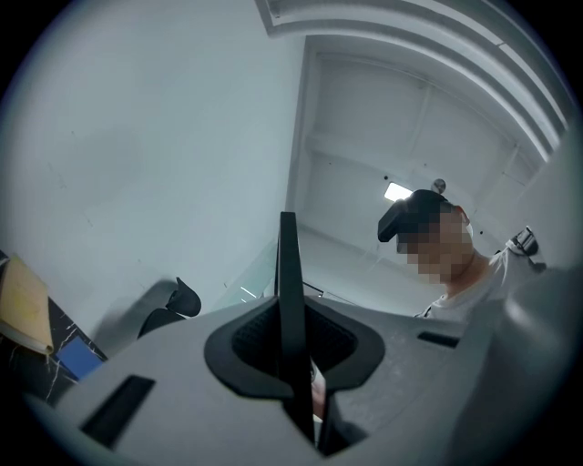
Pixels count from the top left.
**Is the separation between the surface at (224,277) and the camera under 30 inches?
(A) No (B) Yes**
A

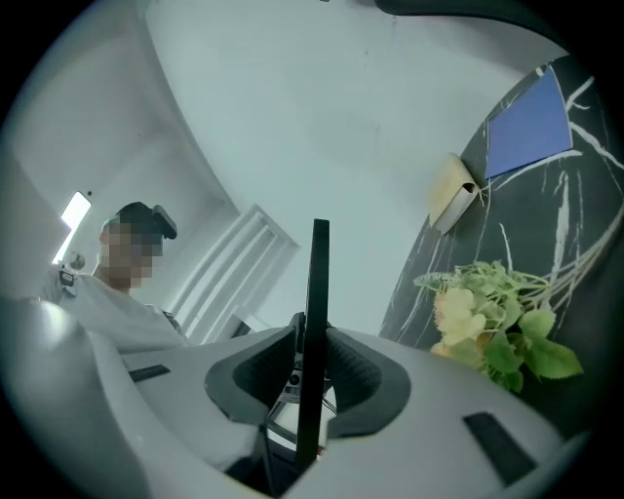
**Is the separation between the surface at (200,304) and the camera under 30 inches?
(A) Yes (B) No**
B

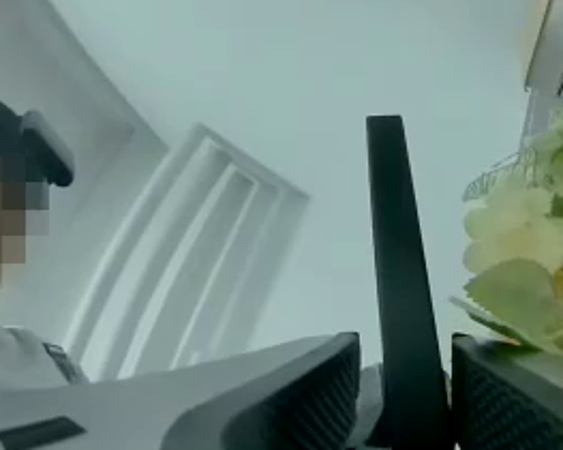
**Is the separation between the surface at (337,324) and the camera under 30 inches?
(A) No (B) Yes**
A

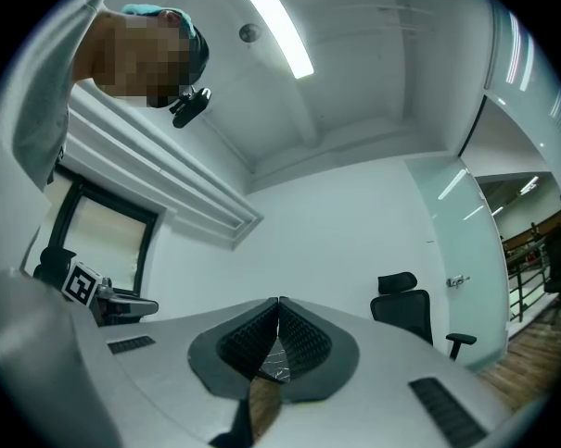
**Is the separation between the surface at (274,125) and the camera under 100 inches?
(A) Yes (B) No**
A

